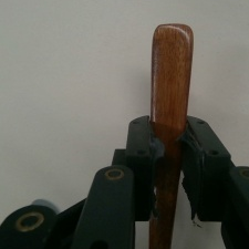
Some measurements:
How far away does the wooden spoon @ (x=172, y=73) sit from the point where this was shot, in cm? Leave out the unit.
8.4
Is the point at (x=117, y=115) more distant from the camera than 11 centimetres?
yes
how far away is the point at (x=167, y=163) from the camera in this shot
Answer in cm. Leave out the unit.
9.0
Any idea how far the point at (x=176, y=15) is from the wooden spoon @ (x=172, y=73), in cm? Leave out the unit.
7.8
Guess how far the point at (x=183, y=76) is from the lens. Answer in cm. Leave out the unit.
8.4
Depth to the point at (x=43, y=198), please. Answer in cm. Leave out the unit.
15.1
